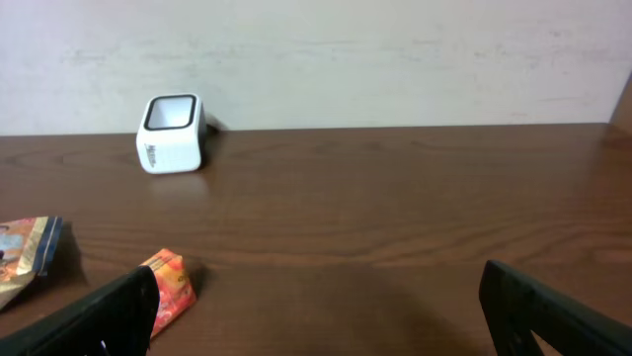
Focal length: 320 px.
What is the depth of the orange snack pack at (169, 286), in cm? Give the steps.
Actual span ≈ 5.8 cm
Opposite edges: (164, 248), (174, 319)
Apparent span = √((174 − 164)² + (319 − 248)²) = 72 px
Distance = focal length × actual span ÷ apparent span = 320 × 5.8 ÷ 72 = 25.8 cm
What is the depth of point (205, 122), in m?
0.59
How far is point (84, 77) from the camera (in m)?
0.55
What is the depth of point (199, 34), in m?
0.51
